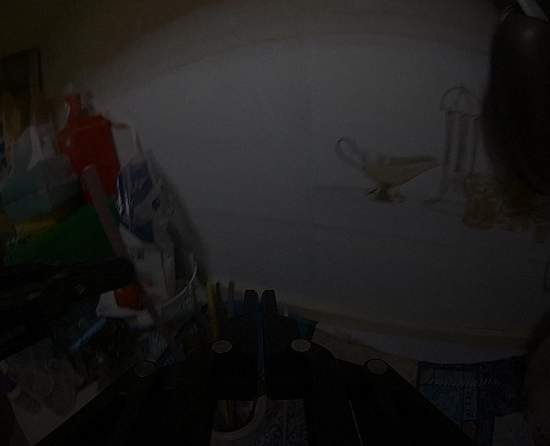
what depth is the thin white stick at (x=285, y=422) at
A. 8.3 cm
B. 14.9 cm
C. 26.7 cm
C
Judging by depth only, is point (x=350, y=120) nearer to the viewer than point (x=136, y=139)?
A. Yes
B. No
A
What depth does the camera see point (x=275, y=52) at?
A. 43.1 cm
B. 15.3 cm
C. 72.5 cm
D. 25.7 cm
D
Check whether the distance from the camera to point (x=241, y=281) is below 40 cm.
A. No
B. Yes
A
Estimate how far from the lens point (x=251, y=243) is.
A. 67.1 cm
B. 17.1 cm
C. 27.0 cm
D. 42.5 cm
D
